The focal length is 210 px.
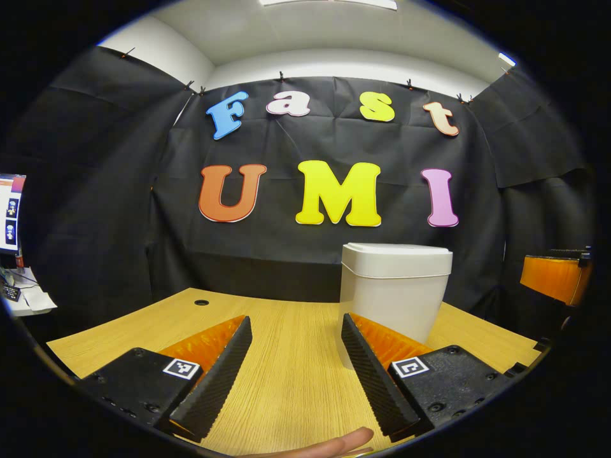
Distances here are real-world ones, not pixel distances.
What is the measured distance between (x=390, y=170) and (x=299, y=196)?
39.8 centimetres

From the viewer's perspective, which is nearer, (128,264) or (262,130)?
(128,264)

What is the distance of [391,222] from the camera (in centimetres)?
74.4

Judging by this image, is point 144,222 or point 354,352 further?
point 144,222

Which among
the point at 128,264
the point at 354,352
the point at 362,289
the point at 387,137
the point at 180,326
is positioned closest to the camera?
the point at 354,352

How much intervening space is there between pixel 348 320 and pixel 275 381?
27.1 centimetres

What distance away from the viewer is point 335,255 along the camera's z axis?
72.6 cm

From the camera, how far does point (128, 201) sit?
59.3 cm

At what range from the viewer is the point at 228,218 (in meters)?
0.745

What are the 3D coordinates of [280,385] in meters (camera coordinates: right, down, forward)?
(-0.040, 0.305, 0.248)

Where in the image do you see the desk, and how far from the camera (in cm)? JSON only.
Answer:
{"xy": [289, 375], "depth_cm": 28.0}

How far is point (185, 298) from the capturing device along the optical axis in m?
0.588

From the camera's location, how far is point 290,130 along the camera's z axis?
790 millimetres

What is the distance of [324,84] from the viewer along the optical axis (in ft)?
2.683

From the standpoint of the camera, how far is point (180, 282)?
0.734 m

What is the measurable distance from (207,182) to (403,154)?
850 mm

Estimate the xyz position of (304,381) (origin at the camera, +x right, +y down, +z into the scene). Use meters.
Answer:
(0.001, 0.308, 0.263)

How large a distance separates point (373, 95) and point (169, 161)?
106.9 centimetres
